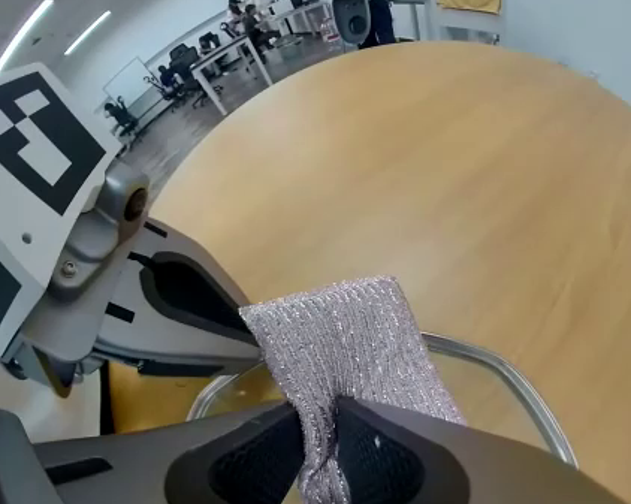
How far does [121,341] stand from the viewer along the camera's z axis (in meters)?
0.09

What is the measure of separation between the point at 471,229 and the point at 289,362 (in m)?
0.18

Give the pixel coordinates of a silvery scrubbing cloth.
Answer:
[350,350]

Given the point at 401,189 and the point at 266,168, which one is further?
the point at 266,168

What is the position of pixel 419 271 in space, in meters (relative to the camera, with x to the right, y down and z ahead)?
(0.083, 0.014, 0.170)

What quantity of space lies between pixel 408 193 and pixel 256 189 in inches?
7.51

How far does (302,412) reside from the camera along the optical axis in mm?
83

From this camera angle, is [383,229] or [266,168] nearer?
[383,229]

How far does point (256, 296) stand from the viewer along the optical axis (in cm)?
20.9

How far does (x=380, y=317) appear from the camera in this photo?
0.12 metres

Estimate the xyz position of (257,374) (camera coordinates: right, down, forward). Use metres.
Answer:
(-0.048, 0.098, 0.164)

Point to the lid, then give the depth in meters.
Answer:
(506, 371), 0.110 meters

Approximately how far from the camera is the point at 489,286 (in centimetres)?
14.5

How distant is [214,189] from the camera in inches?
13.41

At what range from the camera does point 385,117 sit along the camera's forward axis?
29.3 cm

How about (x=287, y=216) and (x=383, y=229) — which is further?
(x=287, y=216)

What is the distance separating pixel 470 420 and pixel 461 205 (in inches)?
6.94

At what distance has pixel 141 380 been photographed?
20.9 centimetres

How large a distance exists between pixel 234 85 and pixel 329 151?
4395 mm
